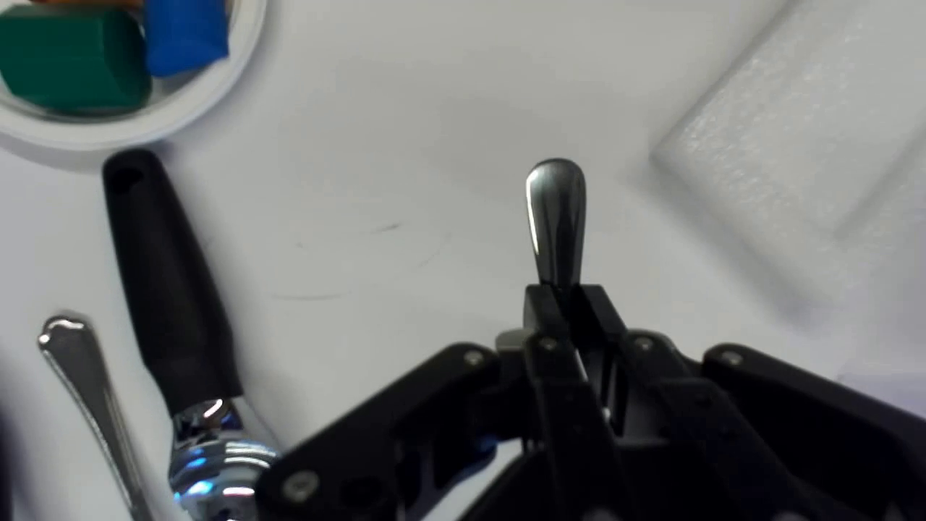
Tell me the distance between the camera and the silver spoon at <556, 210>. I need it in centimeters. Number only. 17.1
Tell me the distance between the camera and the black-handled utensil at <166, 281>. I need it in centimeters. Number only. 22.5
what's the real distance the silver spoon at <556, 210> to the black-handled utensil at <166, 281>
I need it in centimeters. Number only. 16.7
